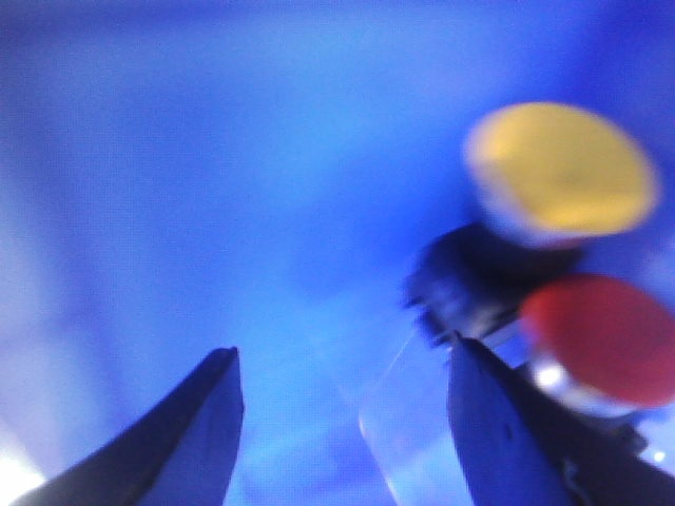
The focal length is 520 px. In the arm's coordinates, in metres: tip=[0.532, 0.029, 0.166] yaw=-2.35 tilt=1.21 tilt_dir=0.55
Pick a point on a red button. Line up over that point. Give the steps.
Red button: pixel (610, 334)
Where the gripper would land: (540, 350)
Error right in the picture ≈ 0.009 m
Error up in the picture ≈ 0.004 m
Picture right, in the arm's axes = (cos(yaw), sin(yaw)) = (cos(-2.35), sin(-2.35)) = (-0.703, -0.711)
Picture up, in the arm's axes = (-sin(yaw), cos(yaw)) = (0.711, -0.703)
Move = error right × picture right + error up × picture up = 0.009 × (-0.703, -0.711) + 0.004 × (0.711, -0.703) = (-0.003, -0.009) m
New position = tip + move = (0.532, 0.029) + (-0.003, -0.009) = (0.529, 0.020) m
Length of the move = √((-0.003)² + (-0.009)²) = 0.009 m
Already lined up (within 0.02 m)? 0.009 < 0.02, so yes
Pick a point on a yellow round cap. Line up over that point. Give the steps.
Yellow round cap: pixel (580, 178)
Where the gripper would land: (540, 350)
Error right in the picture ≈ 0.000 m
Error up in the picture ≈ 0.043 m
Picture right, in the arm's axes = (cos(yaw), sin(yaw)) = (cos(-2.35), sin(-2.35)) = (-0.703, -0.711)
Picture up, in the arm's axes = (-sin(yaw), cos(yaw)) = (0.711, -0.703)
Move = error right × picture right + error up × picture up = 0.000 × (-0.703, -0.711) + 0.043 × (0.711, -0.703) = (0.031, -0.030) m
New position = tip + move = (0.532, 0.029) + (0.031, -0.030) = (0.563, -0.001) m
Length of the move = √(0.031² + (-0.030)²) = 0.043 m
Already lined up (within 0.02 m)? 0.043 ≥ 0.02, so no
